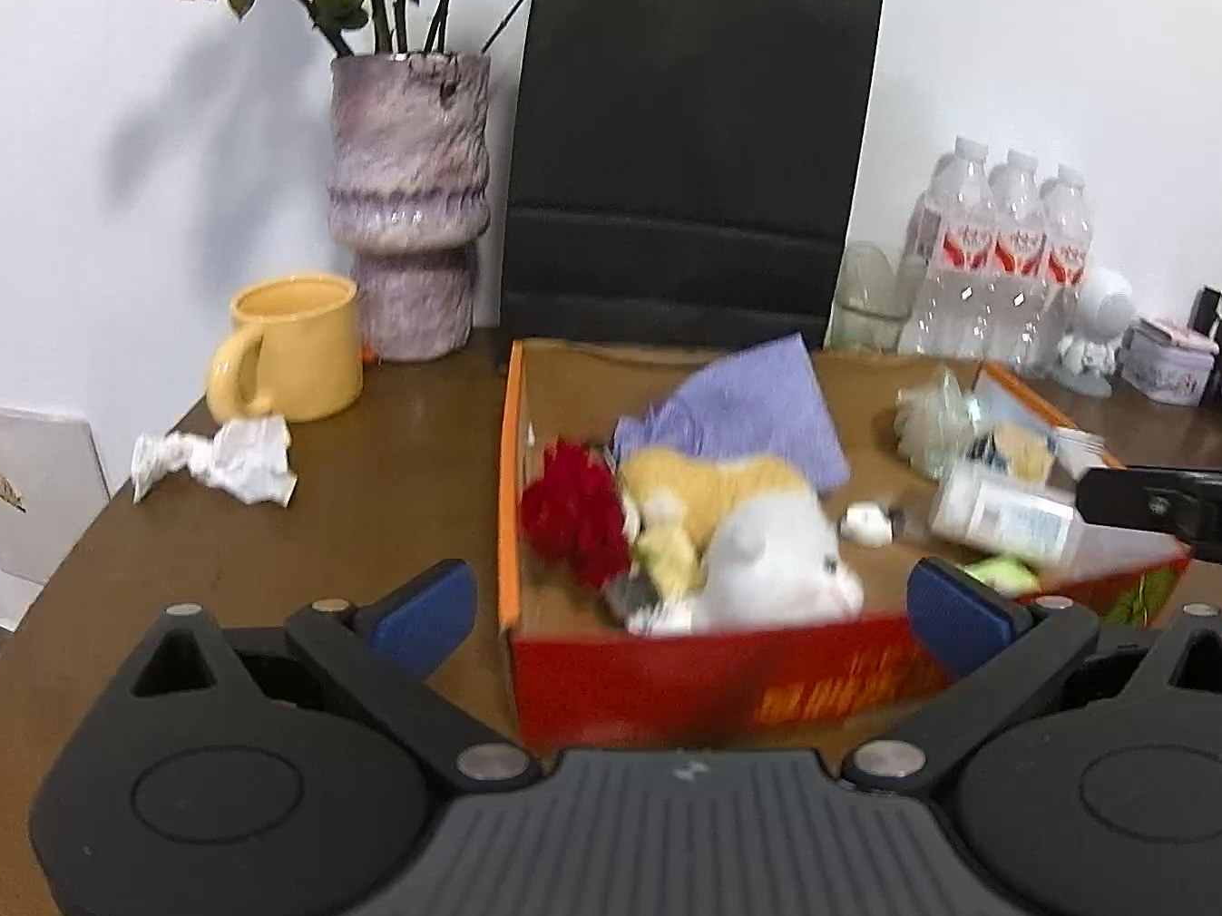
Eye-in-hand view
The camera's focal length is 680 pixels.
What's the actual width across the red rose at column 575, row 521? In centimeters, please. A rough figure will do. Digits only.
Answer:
4
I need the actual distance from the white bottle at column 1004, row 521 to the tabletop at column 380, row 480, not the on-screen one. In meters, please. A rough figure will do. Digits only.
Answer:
0.35
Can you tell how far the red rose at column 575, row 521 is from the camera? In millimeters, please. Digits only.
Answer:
259
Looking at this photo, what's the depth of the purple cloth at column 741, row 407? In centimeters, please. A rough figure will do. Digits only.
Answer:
40
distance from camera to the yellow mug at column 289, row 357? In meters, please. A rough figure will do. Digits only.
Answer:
0.39
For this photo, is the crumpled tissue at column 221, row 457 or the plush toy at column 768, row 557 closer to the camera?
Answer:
plush toy
